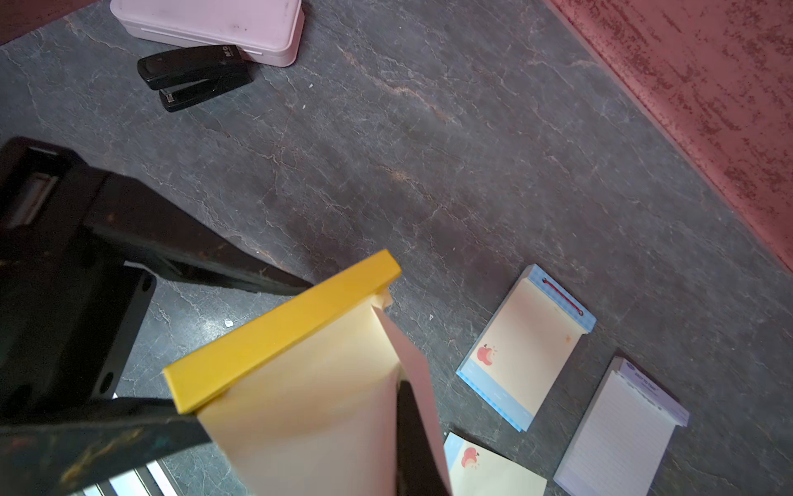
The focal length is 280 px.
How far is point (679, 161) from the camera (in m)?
0.395
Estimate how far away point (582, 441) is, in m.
0.306
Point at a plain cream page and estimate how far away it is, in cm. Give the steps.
Position in the image: (533, 335)
Edges: (501, 385), (557, 305)
Apparent size = √((557 − 501)² + (385 − 305)²) = 98 px
True size ≈ 10.8 cm
Depth = focal length × true size ÷ apparent size = 280 × 10.8 ÷ 98 = 30.9 cm
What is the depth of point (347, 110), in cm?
35.3
